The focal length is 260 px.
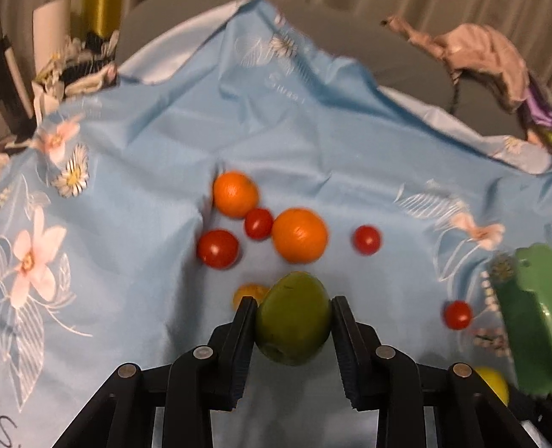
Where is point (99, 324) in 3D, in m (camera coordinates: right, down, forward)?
(-0.128, 0.069, 0.146)

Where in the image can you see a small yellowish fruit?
(250, 292)

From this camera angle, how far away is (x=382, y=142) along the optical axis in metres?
0.389

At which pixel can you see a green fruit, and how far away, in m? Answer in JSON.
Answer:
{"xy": [293, 319], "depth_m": 0.098}

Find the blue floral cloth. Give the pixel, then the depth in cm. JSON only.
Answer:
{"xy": [148, 157], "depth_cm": 24.3}

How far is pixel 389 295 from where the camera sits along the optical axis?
0.678ft

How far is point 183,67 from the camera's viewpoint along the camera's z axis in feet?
1.353

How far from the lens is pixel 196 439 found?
0.140 feet

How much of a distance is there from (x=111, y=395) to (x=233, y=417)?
4.09 inches

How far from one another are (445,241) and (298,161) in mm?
179

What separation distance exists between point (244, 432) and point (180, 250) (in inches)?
4.98

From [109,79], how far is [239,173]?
1.564 feet

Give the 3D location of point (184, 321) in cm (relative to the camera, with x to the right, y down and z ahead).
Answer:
(-5.9, 6.1, 15.1)

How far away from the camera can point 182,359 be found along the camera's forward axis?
72 mm

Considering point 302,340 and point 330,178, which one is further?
point 330,178

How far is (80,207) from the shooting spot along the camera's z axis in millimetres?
200

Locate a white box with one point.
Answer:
(53,26)

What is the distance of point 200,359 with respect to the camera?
0.239 ft

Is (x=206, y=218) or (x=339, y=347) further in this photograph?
(x=206, y=218)

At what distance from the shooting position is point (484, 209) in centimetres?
32.0

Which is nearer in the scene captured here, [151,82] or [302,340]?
[302,340]
